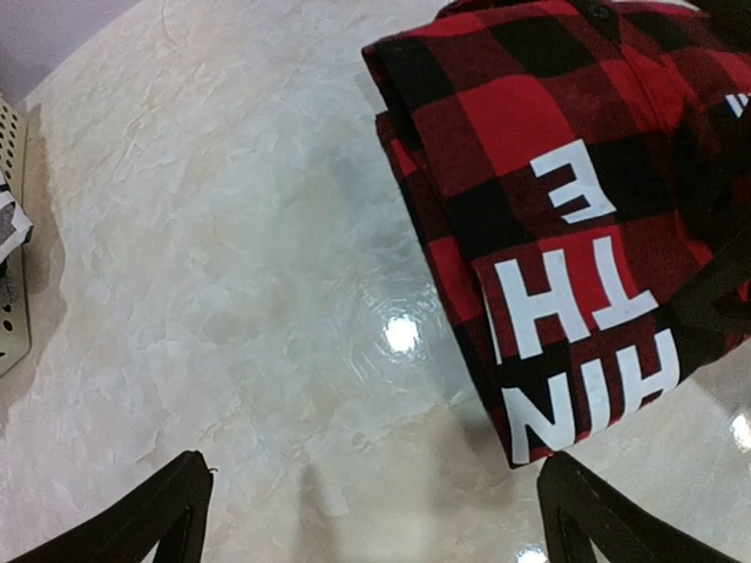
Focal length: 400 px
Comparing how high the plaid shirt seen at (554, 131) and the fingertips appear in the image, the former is higher.
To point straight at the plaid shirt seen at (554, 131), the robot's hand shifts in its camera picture up.
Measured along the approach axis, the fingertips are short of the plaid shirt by 9.2 cm.
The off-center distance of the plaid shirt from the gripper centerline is 7.2 cm to the right.
